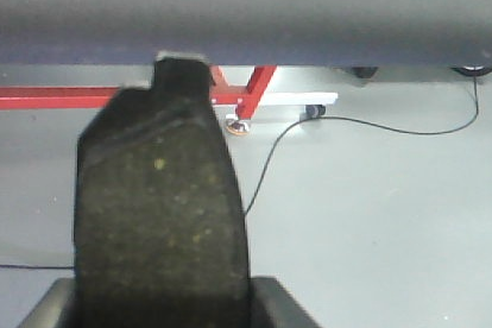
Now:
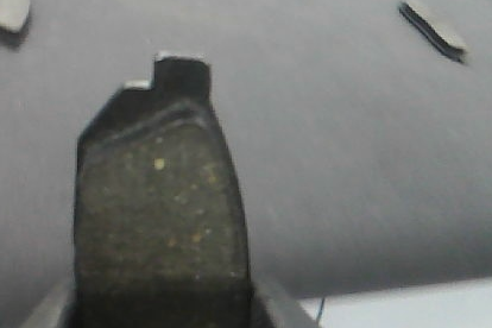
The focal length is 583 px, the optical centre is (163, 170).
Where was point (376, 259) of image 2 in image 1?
[216, 24]
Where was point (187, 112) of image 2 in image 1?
moved
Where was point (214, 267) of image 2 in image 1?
moved
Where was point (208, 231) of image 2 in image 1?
moved
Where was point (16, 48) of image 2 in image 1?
out of view
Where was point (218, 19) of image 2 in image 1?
out of view
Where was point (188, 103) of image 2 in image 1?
moved
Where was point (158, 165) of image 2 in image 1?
moved
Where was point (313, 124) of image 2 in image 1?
out of view
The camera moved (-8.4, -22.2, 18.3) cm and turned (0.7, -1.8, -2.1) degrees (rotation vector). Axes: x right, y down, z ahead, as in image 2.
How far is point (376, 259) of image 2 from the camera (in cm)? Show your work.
Match in image 1: (216, 24)
Lens distortion: small
With the camera's turn undone = (216, 24) rotated by (-0.7, 1.8, 2.1) degrees = (240, 33)
Parallax in y = 33 - 259 = -226 px
Pixels from centre = 33 - 170 = -137 px
Depth = (focal length × move down - pixels from centre × move ahead) / parallax = (583 × (-22.2) - (-137) × 18.3) / (-226) = (-12942.6 - (-2507.1)) / (-226) = -10435.5 / (-226) = 46.2 cm
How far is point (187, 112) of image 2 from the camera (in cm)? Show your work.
Match in image 1: it moved, so can't triangulate
Estimated depth ≈ 11.4 cm
